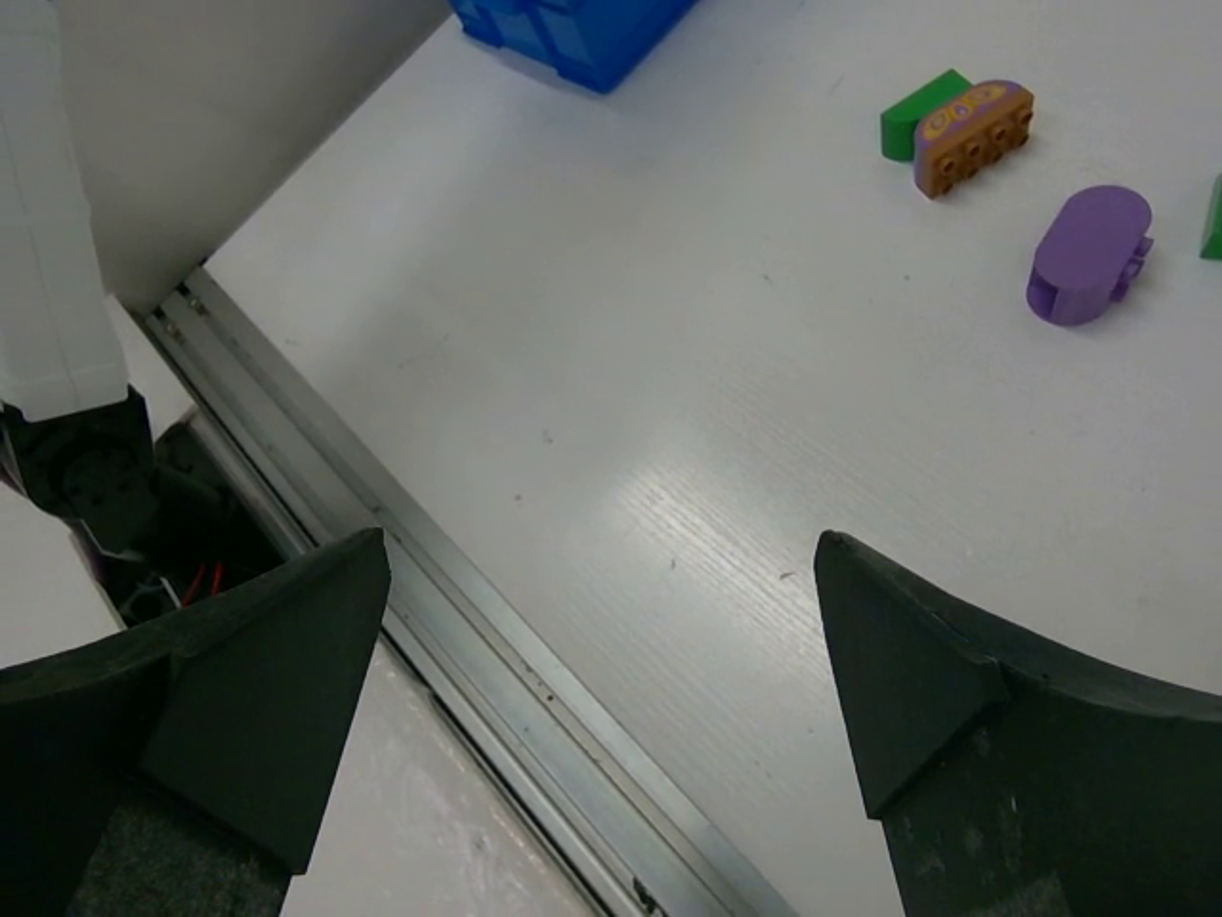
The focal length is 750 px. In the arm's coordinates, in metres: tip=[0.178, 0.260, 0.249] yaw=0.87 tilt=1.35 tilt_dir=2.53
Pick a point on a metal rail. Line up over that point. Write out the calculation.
Metal rail: pixel (480, 631)
Where the gripper would land: (793, 708)
Gap right in the image ≈ -0.167 m
Gap up in the image ≈ 0.048 m
Image right, in the arm's axes = (cos(yaw), sin(yaw)) = (cos(0.87), sin(0.87)) = (0.645, 0.764)
Image up, in the arm's axes = (-sin(yaw), cos(yaw)) = (-0.764, 0.645)
Move = gap right × image right + gap up × image up = -0.167 × (0.645, 0.764) + 0.048 × (-0.764, 0.645) = (-0.144, -0.097) m
New position = tip + move = (0.178, 0.260) + (-0.144, -0.097) = (0.034, 0.163) m
Distance to move = √((-0.144)² + (-0.097)²) = 0.174 m
Already lined up (within 0.02 m)? 0.174 ≥ 0.02, so no
